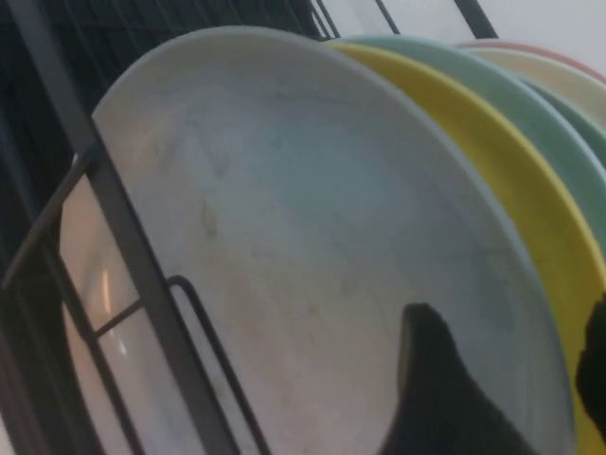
what's the real distance the plate at 284,218 to point 490,334
Roughly is fine. Tell me briefly.
About 7 centimeters, straight-line.
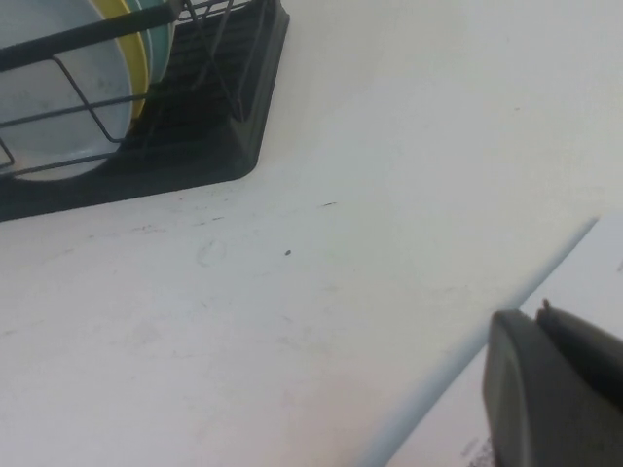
what's the real distance the pale plate at 58,104 to point 484,291
Roughly is fine. Tell me briefly.
About 33 centimeters, straight-line.
